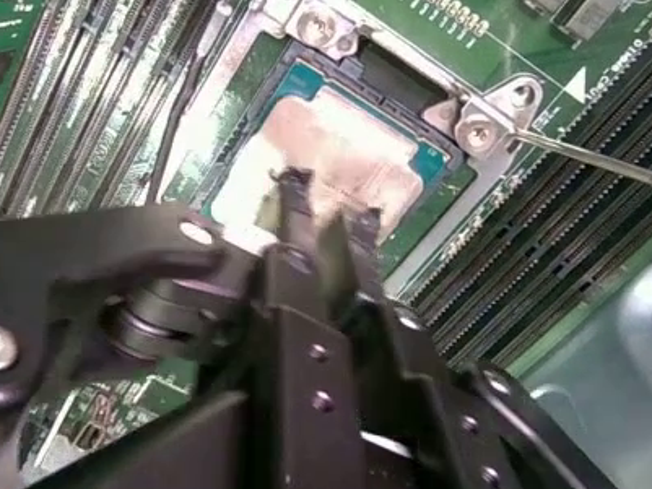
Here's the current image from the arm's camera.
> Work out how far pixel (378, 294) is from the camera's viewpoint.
5.1 in.
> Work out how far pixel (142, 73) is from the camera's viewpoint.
6.0 in.
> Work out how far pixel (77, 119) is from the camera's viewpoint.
6.1 in.
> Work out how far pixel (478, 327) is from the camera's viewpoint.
7.6 in.
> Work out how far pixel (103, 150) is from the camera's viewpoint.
6.3 in.
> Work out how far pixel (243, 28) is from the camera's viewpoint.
5.9 in.
